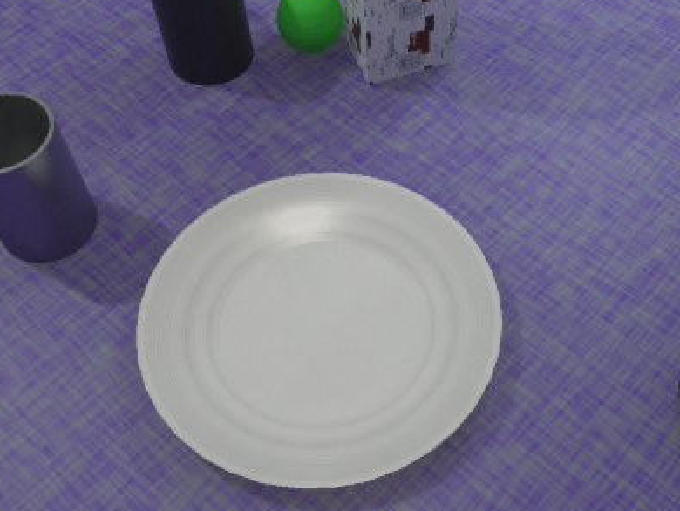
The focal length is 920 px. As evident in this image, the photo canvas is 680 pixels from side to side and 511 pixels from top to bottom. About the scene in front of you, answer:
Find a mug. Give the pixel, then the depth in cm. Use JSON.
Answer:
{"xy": [25, 194], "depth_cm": 63.9}

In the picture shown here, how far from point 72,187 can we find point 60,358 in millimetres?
121

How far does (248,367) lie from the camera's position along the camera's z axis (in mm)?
636

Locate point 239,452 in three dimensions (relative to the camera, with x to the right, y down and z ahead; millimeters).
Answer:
(-64, 126, 588)

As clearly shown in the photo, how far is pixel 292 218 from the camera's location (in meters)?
0.698

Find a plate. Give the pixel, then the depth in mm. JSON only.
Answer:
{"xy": [319, 330], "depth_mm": 649}

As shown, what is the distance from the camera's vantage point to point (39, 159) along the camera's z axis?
2.058 feet

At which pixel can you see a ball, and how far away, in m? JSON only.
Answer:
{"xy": [309, 18], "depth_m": 0.766}

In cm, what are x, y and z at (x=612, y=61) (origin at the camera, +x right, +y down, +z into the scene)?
(23.5, -16.6, 78.6)

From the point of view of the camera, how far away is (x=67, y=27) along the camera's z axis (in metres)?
0.846

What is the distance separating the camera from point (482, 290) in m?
0.644

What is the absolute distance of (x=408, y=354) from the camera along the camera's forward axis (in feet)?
2.079

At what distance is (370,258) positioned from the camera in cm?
68.1

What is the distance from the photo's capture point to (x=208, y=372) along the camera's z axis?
0.632 metres
